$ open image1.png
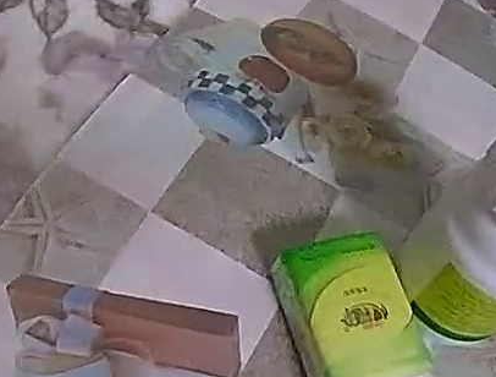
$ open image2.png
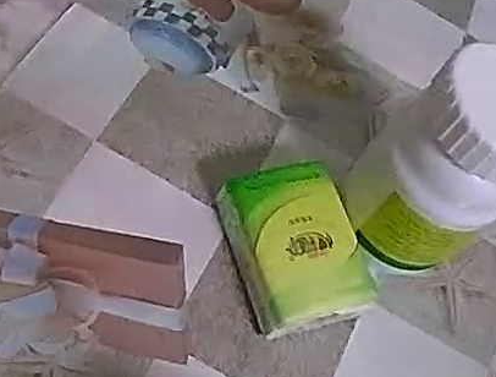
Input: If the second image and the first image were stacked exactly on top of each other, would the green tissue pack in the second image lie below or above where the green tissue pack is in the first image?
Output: above
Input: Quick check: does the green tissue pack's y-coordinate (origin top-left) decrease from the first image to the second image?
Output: yes
